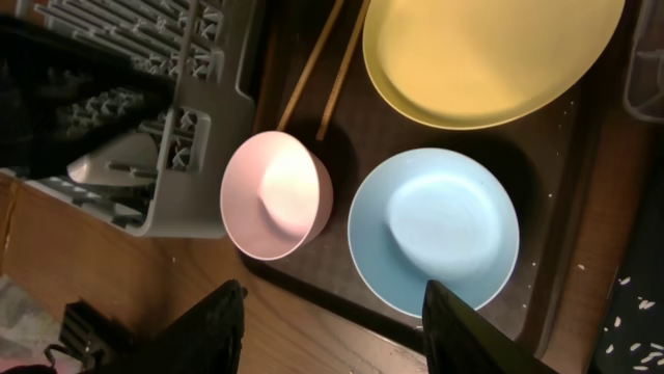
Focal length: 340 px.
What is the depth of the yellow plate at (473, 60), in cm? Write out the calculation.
Real size ~ 16.5 cm
Edges: (366, 64), (591, 64)
Size in the image = 591 - 366 = 225 px
Distance = focal length * real size / size in the image = 340 * 16.5 / 225 = 24.9 cm
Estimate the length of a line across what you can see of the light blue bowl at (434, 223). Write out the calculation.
Real size ~ 12.0 cm
Edges: (350, 241), (517, 220)
Size in the image = sqrt((517 - 350)**2 + (241 - 220)**2) = 168 px
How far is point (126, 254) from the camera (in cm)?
50.4
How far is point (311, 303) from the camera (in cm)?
33.4
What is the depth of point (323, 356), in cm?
32.4
